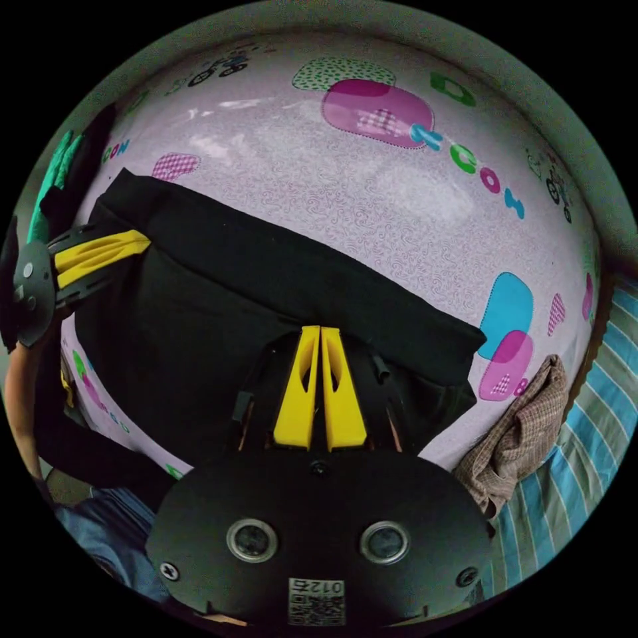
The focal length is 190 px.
[request] Which has the larger distance to the camera, the surface at (437, 431) or the surface at (331, 201)?
[reply] the surface at (437, 431)
[request] How far off is the surface at (430, 203) from whoever took this picture? [centimeters]
[reply] about 14.9 cm
[request] Compute the depth of the surface at (451, 232) in camera coordinates. [centimeters]
[reply] about 15.5 cm
[request] For this image, determine the depth of the surface at (426, 175). [centimeters]
[reply] about 14.0 cm
[request] the camera and the surface at (281, 159) less than 30 cm apart?
[reply] yes
[request] what is distance of the surface at (470, 303) to the camera
[centimeters]
[reply] about 17.4 cm
[request] How far is the surface at (426, 175) from the surface at (437, 431)? [centimeters]
[reply] about 30.3 cm
[request] From the surface at (430, 203), how far is the surface at (451, 232)? [centimeters]
[reply] about 3.9 cm
